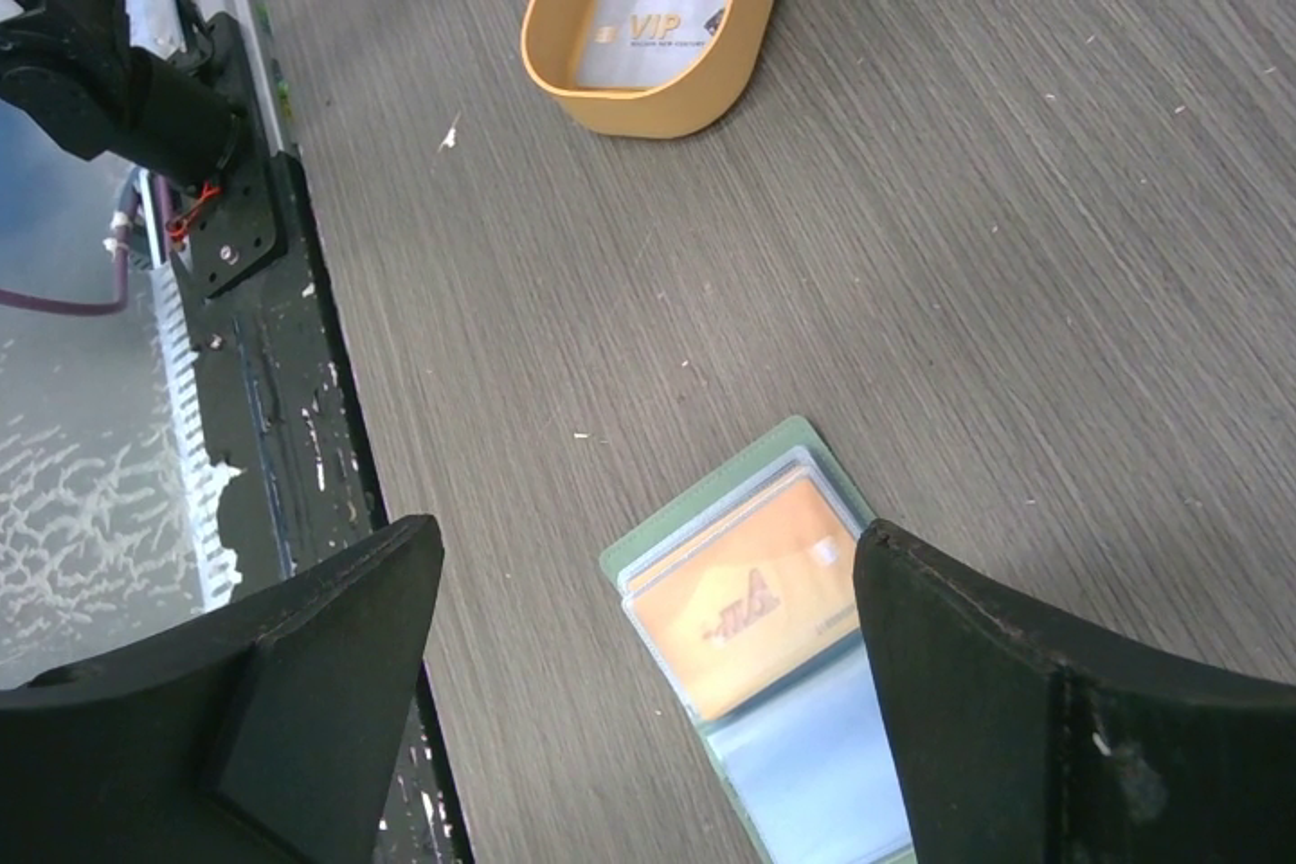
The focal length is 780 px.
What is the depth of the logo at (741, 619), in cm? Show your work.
True size ≈ 2.7 cm
Edges: (724, 643), (767, 585)
Size in the image = √((767 − 724)² + (643 − 585)²) = 72 px
Distance from the camera = focal length × true size ÷ size in the image = 780 × 2.7 ÷ 72 = 29.2 cm
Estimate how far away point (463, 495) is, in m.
0.373
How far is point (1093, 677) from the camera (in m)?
0.073
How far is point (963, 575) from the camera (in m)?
0.110
